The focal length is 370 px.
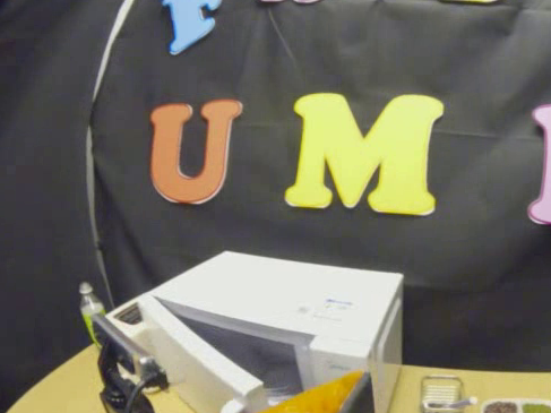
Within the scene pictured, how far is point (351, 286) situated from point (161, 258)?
27.01 inches

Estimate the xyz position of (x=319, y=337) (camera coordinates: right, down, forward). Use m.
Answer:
(0.048, 0.197, 0.461)

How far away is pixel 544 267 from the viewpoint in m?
0.608

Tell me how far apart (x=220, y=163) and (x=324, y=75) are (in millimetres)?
355

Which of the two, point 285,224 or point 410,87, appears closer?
point 410,87

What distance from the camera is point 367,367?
41.1cm

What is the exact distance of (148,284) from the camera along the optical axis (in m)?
1.141

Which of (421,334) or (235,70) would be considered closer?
(421,334)

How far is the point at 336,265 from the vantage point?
85.0 cm

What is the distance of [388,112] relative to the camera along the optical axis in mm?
763

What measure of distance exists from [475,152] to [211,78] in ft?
2.359

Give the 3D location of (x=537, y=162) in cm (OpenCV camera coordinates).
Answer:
(52.7, -11.9, 59.9)

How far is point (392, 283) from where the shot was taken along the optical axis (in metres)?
0.625

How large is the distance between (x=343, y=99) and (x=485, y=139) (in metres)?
0.343

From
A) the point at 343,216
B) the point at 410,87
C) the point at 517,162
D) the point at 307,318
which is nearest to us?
the point at 307,318

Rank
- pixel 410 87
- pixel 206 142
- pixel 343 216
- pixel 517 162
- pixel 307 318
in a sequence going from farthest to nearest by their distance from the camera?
pixel 206 142, pixel 343 216, pixel 410 87, pixel 517 162, pixel 307 318

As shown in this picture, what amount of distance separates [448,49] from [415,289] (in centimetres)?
63.3

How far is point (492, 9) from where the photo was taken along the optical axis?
61.2cm

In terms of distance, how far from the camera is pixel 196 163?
38.83 inches

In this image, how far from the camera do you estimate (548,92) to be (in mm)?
576

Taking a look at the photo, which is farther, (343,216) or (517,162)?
(343,216)

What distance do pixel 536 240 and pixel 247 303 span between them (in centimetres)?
60.5

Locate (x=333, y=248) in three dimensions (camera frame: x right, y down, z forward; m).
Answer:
(0.136, 0.112, 0.847)
